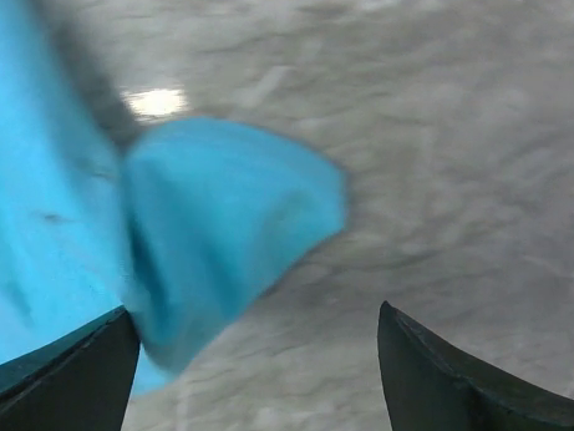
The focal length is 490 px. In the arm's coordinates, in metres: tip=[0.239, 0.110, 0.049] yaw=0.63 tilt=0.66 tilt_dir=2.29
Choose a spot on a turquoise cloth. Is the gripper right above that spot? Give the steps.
Turquoise cloth: pixel (13, 228)
Going straight down, the gripper lands at: (266, 288)
Offset right in the image ≈ -0.092 m
Offset up in the image ≈ 0.022 m
Image right, in the arm's axes = (cos(yaw), sin(yaw)) = (cos(0.63), sin(0.63)) = (0.808, 0.589)
Image up, in the arm's axes = (-sin(yaw), cos(yaw)) = (-0.589, 0.808)
Move = offset right × image right + offset up × image up = -0.092 × (0.808, 0.589) + 0.022 × (-0.589, 0.808) = (-0.087, -0.036) m
Goal = tip + move = (0.239, 0.110) + (-0.087, -0.036) = (0.152, 0.074) m
Distance to move = √((-0.087)² + (-0.036)²) = 0.094 m
Lined up (within 0.02 m)? 0.094 ≥ 0.02, so no
